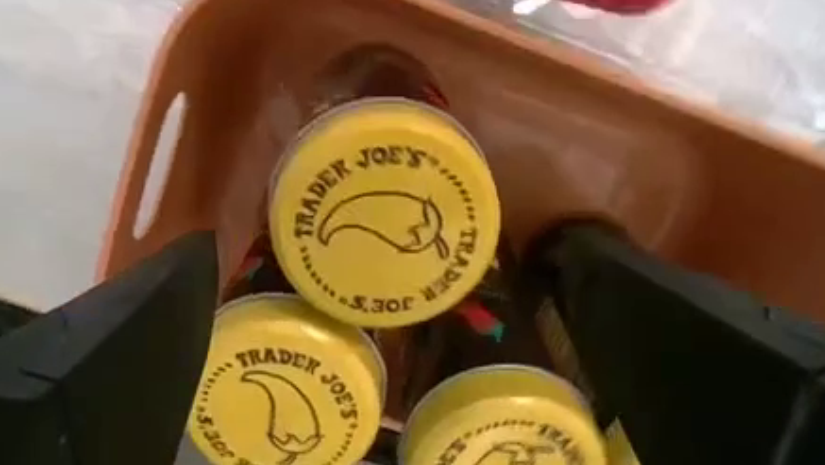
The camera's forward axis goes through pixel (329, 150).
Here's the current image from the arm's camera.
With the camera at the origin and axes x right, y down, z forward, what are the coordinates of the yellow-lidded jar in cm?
(1.0, 1.3, 13.1)
